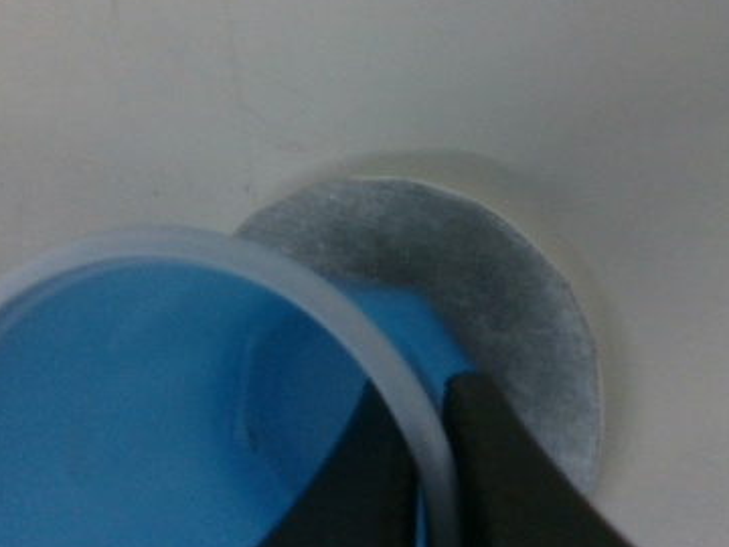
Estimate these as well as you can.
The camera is 7.1 inches above the table.
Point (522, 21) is 0.0 inches above the table.
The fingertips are 2.4 inches off the table.
